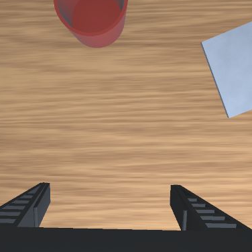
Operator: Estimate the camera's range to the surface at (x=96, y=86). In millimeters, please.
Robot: About 323mm from the camera.
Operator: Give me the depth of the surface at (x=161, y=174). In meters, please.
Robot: 0.346m from the camera.
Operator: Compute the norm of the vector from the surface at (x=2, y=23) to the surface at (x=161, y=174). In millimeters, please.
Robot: ~273mm
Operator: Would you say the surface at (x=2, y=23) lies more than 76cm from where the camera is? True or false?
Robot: False
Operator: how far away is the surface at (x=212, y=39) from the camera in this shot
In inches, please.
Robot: Roughly 12.4in.
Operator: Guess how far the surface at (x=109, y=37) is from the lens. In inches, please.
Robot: That's 10.4in.
